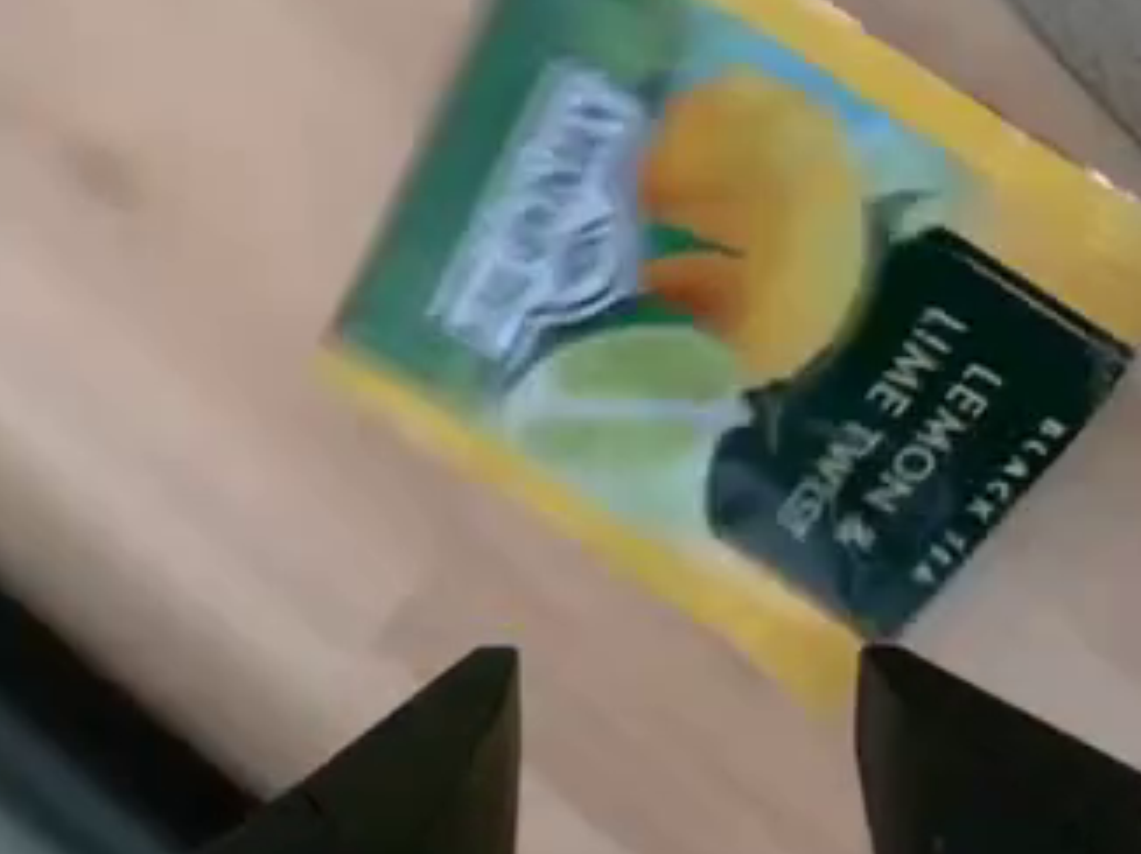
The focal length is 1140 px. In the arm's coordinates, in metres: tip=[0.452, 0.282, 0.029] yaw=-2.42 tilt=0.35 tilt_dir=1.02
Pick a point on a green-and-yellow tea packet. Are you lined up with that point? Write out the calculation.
Green-and-yellow tea packet: pixel (740, 393)
Spot straight below the gripper: (759, 565)
Gap right in the picture ≈ -0.003 m
Gap up in the picture ≈ 0.021 m
Picture right, in the arm's axes = (cos(yaw), sin(yaw)) = (cos(-2.42), sin(-2.42)) = (-0.751, -0.661)
Picture up, in the arm's axes = (-sin(yaw), cos(yaw)) = (0.661, -0.751)
Move = gap right · picture right + gap up · picture up = -0.003 · (-0.751, -0.661) + 0.021 · (0.661, -0.751) = (0.016, -0.014) m
Goal = tip + move = (0.452, 0.282) + (0.016, -0.014) = (0.468, 0.268) m
Length of the move = √(0.016² + (-0.014)²) = 0.021 m
Lined up (within 0.02 m)? 0.021 ≥ 0.02, so no
